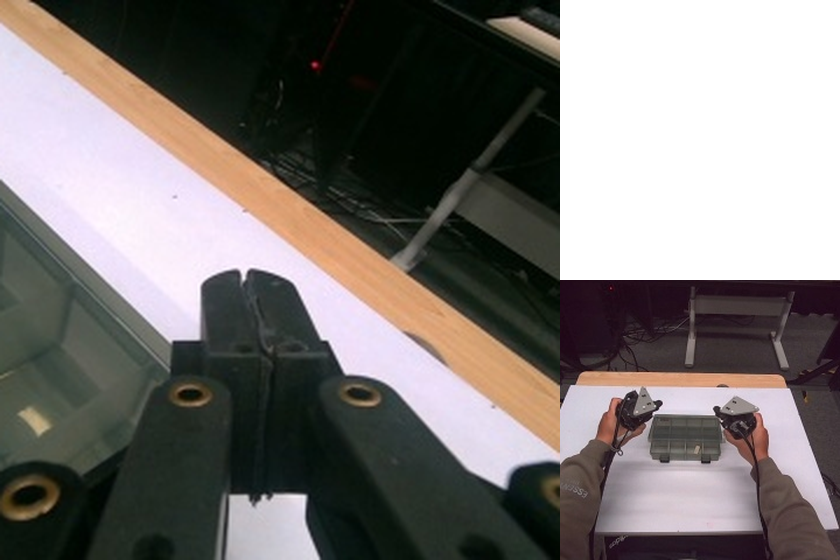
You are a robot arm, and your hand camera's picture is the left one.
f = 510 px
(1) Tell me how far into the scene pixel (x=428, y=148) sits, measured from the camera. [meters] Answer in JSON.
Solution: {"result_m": 1.857}
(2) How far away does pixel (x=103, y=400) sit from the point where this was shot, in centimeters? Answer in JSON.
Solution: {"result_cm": 17.1}
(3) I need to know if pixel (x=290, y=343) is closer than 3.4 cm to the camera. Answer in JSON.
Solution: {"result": false}
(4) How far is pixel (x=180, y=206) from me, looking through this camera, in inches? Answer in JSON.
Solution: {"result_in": 13.2}
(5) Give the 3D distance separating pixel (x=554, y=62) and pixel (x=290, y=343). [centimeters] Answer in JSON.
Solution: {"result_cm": 96.2}
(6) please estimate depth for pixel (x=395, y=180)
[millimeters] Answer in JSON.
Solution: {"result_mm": 1970}
